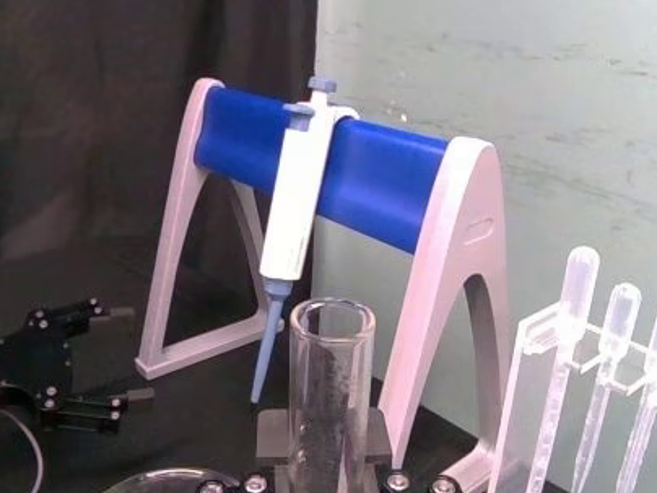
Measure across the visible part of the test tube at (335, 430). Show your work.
Physical size ≈ 1.7 cm
Opposite edges: (290, 430), (366, 431)
Size in pixels = √((366 - 290)² + (431 - 430)²) = 76 px
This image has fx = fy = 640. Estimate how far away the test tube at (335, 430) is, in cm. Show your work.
Distance from the camera = focal length × physical size / size in pixels = 640 × 1.7 / 76 = 14.3 cm
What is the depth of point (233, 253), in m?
1.049
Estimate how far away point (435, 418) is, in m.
0.570
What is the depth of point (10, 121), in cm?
81.4
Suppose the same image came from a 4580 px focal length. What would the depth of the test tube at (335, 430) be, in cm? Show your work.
Distance from the camera = focal length × physical size / size in pixels = 4580 × 1.7 / 76 = 102.4 cm
